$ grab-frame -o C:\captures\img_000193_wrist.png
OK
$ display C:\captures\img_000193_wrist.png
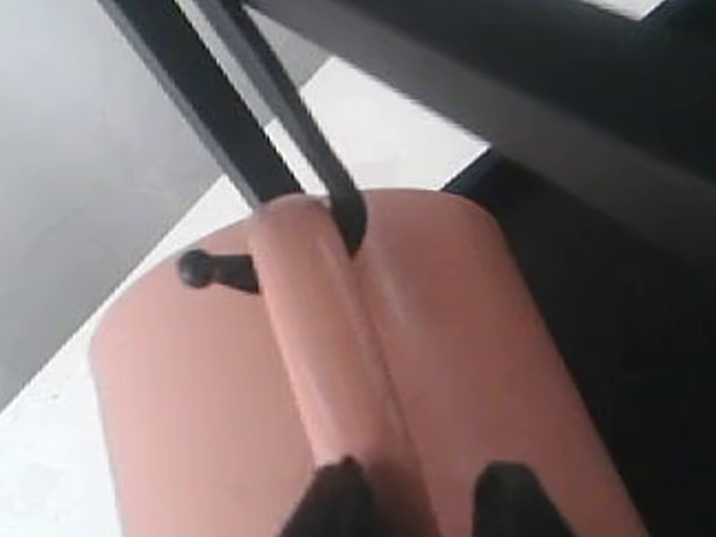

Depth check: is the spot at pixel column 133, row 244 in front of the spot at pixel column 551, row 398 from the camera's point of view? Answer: Nope.
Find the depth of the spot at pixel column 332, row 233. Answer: Around 14.4 cm.
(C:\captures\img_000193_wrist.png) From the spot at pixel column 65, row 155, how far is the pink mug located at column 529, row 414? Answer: Around 58.7 cm.
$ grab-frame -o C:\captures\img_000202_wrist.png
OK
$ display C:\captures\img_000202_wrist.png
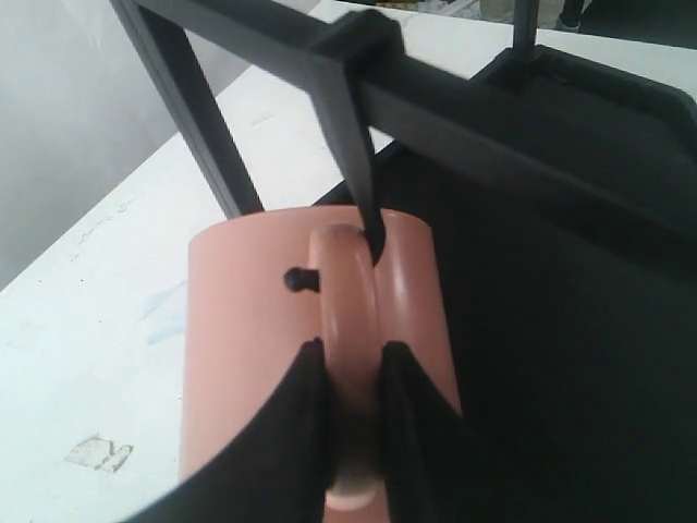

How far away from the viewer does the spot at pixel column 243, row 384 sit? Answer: Around 12.4 cm.
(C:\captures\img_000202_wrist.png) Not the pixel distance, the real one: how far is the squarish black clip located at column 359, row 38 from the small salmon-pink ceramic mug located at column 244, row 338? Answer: Around 7.3 cm.
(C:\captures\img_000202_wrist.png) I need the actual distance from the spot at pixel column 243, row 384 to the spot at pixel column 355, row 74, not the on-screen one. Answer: Around 7.6 cm.
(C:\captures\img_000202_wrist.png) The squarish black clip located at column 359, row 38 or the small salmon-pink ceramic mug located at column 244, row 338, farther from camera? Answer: The small salmon-pink ceramic mug.
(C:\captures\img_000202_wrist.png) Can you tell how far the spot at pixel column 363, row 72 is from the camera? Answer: Around 8.3 cm.
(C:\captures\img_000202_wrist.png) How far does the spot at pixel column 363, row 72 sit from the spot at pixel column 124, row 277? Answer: Around 49.6 cm.
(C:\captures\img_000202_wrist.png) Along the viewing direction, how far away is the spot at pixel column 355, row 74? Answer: Around 8.3 cm.
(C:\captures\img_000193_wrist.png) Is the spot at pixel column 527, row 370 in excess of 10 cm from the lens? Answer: Yep.
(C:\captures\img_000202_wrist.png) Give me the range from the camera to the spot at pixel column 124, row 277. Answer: Around 52.4 cm.
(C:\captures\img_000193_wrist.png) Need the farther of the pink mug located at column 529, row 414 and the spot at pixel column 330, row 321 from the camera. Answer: The pink mug located at column 529, row 414.
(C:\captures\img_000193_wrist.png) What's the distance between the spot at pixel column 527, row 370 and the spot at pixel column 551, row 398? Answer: Around 0.6 cm.
